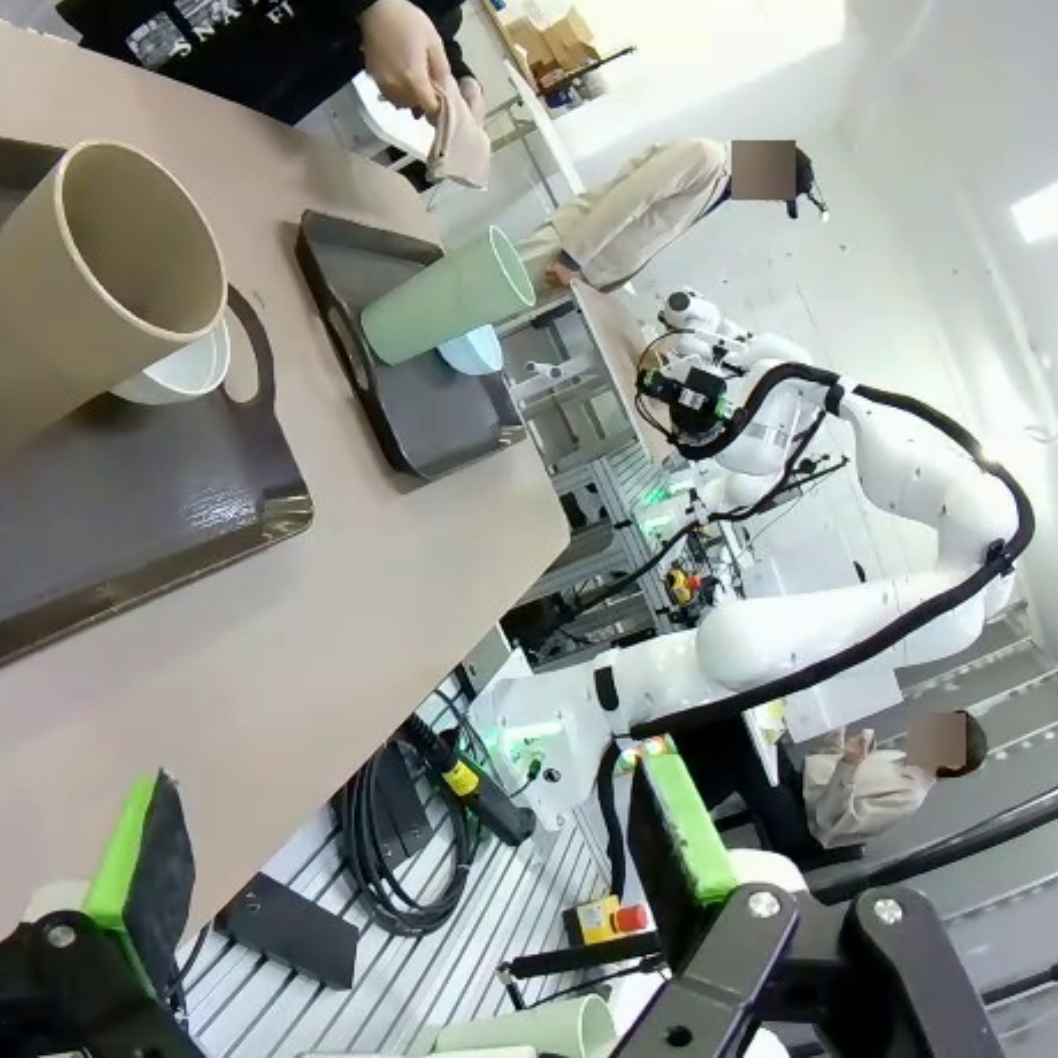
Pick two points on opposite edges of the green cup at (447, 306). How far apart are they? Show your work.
Actual size ≈ 7.3 cm
Opposite edges: (428, 267), (462, 335)
Size in pixels = √((462 − 428)² + (335 − 267)²) = 76 px
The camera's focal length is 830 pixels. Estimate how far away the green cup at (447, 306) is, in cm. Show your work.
Depth = focal length × actual size ÷ size in pixels = 830 × 7.3 ÷ 76 = 79.7 cm
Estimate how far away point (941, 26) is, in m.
2.503
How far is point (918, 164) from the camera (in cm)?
370.2
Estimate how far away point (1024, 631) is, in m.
4.738
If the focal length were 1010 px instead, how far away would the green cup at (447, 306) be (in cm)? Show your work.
Depth = focal length × actual size ÷ size in pixels = 1010 × 7.3 ÷ 76 = 97.0 cm
